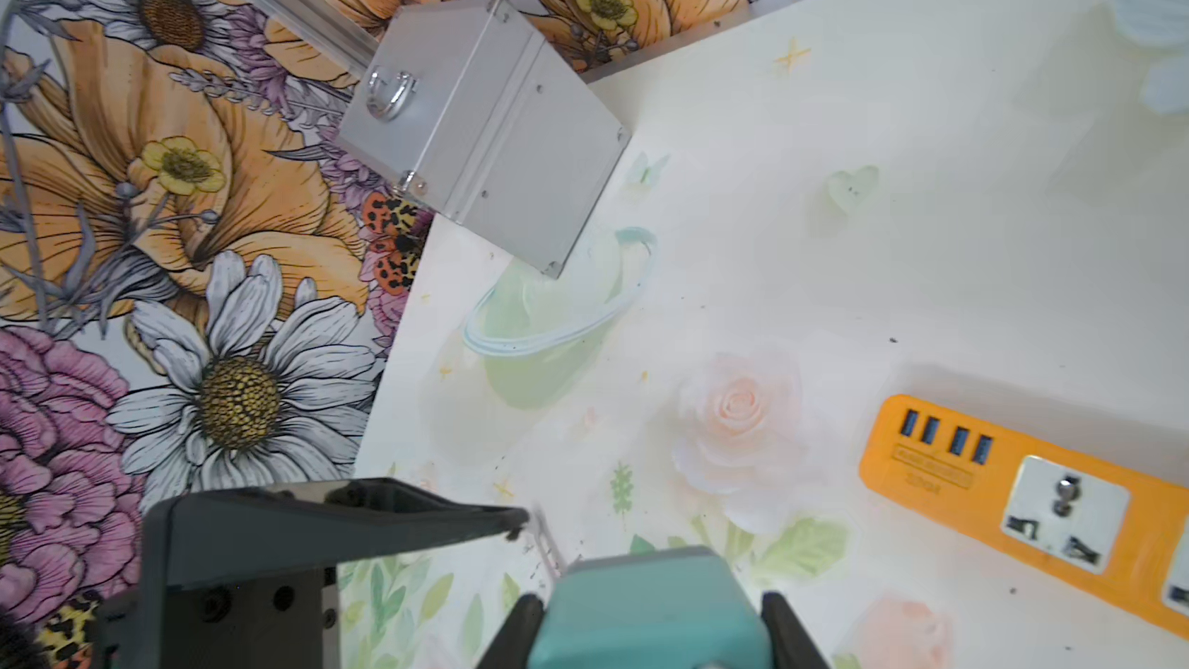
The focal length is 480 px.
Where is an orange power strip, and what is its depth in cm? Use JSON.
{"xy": [939, 469], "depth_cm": 22.6}
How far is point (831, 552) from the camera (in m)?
0.270
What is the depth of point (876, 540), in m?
0.260
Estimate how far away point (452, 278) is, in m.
0.610
